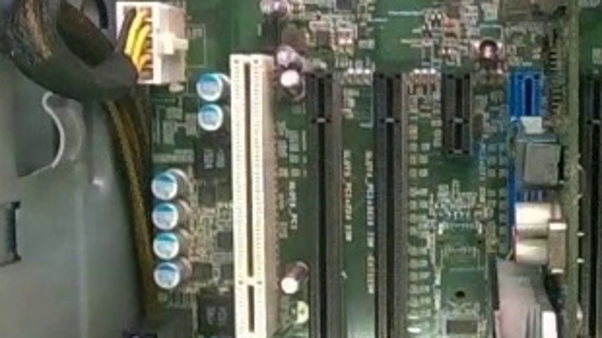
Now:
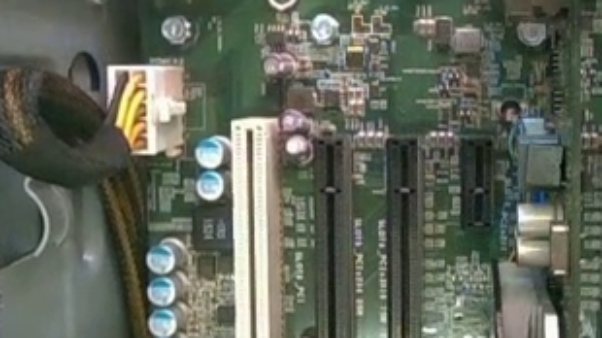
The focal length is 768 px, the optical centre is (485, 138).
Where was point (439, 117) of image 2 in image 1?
[422, 55]
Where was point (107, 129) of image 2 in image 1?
[117, 55]
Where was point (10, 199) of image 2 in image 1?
[29, 114]
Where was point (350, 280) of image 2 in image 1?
[339, 206]
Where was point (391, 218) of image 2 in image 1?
[377, 148]
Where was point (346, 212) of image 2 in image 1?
[336, 143]
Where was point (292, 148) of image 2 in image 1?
[286, 81]
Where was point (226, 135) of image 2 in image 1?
[225, 71]
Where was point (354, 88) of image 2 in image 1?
[343, 28]
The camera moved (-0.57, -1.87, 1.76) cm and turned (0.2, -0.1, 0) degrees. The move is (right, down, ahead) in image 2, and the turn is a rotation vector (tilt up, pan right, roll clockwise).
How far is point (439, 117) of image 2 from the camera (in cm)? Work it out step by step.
In image 1: (422, 55)
Lens distortion: small
Corrected for the turn = (422, 55) rotated by (-0.2, 0.1, 0) degrees = (423, 58)
Shift in y = 58 - 117 = -59 px
Pixels from centre = 58 - 138 = -80 px
Depth = (focal length · move down - pixels from centre · move ahead) / shift = (768 · (-1.87) - (-80) · 1.76) / (-59) = (-1436.16 - (-140.8)) / (-59) = -1295.36 / (-59) = 22.0 cm
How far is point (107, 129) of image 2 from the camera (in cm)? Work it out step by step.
In image 1: (117, 55)
Lens distortion: small
Corrected for the turn = (117, 55) rotated by (-0.2, 0.1, 0) degrees = (119, 58)
Shift in y = 58 - 129 = -71 px
Pixels from centre = 58 - 138 = -80 px
Depth = (focal length · move down - pixels from centre · move ahead) / shift = (768 · (-1.87) - (-80) · 1.76) / (-71) = (-1436.16 - (-140.8)) / (-71) = -1295.36 / (-71) = 18.2 cm
